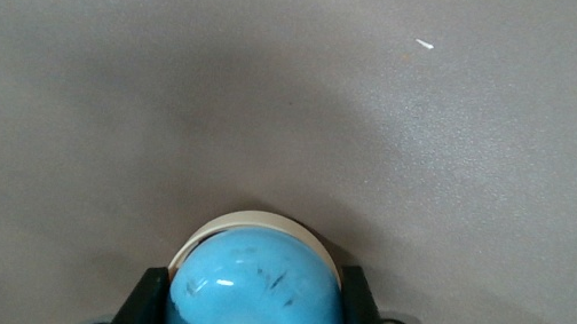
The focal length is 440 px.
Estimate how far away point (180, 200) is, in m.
0.16
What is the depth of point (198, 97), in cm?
16.1
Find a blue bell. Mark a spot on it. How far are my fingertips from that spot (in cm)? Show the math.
Where the fingertips would meet: pixel (254, 285), depth ≈ 16.4 cm
Blue bell: pixel (254, 310), depth ≈ 12.6 cm
Ahead = object depth − fingertip depth = 12.6 − 16.4 = -3.8 cm
Right of the fingertips ≈ 0.3 cm
Down from the fingertips ≈ -0.7 cm
Distance = √(ahead² + right² + down²) = √((-3.8)² + 0.3² + (-0.7)²) = 3.9 cm
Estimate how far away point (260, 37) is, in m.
0.16
